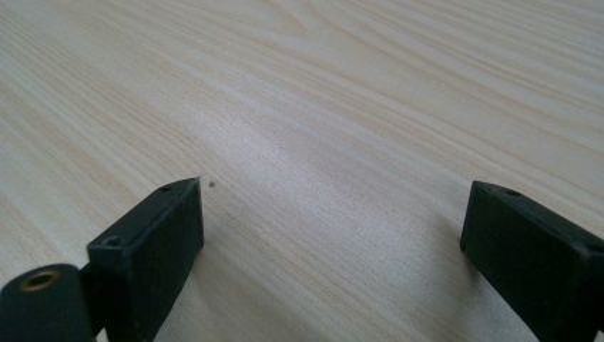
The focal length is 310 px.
Roughly how far is the point at (133, 185) from the point at (16, 184) in the actual scene?
[A] 3.1 cm [B] 2.2 cm [C] 4.3 cm [D] 6.1 cm
Answer:
C
Distance of the point at (430, 271) from the lens?
[A] 6.5 cm [B] 9.8 cm [C] 14.8 cm [D] 4.3 cm
Answer:
B
Where along the depth axis is the point at (225, 232), counting from the camera?
[A] 16.6 cm [B] 10.4 cm [C] 6.5 cm [D] 4.1 cm
Answer:
B
What is the distance between the camera and the point at (16, 184)?
[A] 2.5 cm [B] 11.3 cm [C] 23.9 cm [D] 5.3 cm
Answer:
B
Measure the straight-line distance from the point at (401, 207) to the point at (430, 271).
[A] 2.3 cm [B] 3.6 cm
Answer:
A
What is the depth value of the point at (133, 185)?
[A] 24.3 cm [B] 11.2 cm
Answer:
B
